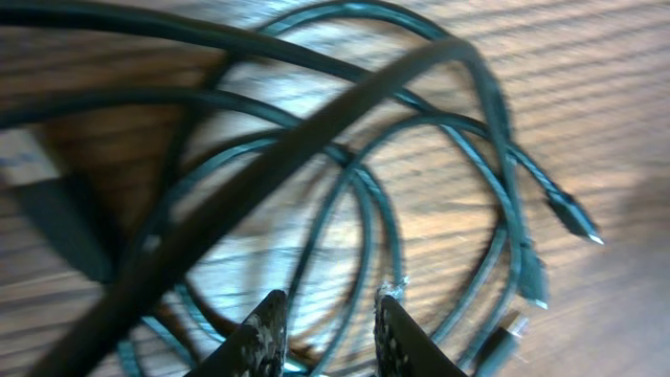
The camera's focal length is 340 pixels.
Looking at this frame, how far are the fingertips from the smaller plug located at (568, 209) in centimeters? Just the number.
13
